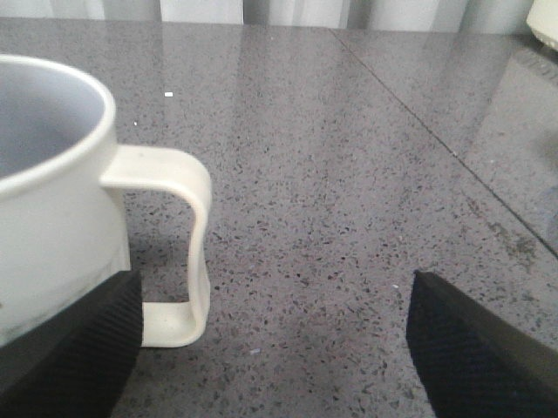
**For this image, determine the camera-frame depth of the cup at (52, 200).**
3.8in

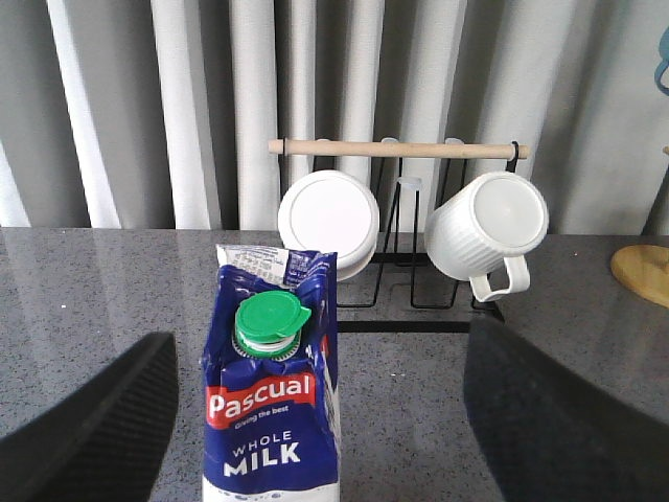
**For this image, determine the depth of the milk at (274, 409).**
9.3in

